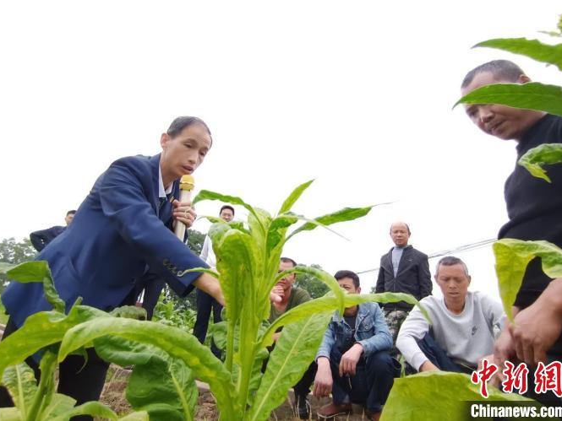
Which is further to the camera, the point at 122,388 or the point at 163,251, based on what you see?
the point at 122,388

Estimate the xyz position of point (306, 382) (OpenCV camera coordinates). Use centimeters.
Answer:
(23, 160, 407)

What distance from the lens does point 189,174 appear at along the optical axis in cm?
183

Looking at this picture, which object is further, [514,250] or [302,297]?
[302,297]

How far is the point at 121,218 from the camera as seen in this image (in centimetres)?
135

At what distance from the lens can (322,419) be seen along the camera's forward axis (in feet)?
12.1

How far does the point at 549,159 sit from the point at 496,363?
2.23ft

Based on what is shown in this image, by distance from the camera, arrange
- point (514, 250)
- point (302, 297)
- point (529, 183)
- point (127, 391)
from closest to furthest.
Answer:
point (514, 250) < point (127, 391) < point (529, 183) < point (302, 297)

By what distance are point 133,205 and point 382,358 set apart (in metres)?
2.97

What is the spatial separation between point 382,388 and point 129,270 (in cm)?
276

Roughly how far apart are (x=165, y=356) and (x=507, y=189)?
1345 mm

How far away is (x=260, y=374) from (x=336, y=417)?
3114 mm

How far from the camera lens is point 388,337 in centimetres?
382

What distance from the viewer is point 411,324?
3288 millimetres

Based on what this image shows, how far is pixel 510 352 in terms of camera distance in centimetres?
114

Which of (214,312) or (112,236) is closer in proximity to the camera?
(112,236)

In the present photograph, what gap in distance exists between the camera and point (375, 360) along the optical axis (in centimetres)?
372

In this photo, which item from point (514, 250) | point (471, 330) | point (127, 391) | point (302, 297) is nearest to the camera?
point (514, 250)

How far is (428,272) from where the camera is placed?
500 centimetres

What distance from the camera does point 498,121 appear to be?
5.23 ft

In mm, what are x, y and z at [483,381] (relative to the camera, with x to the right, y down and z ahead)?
(353, 299, 764)

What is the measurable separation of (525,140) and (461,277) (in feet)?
6.57

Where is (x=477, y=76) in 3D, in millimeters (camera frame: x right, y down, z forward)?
(735, -502, 1640)
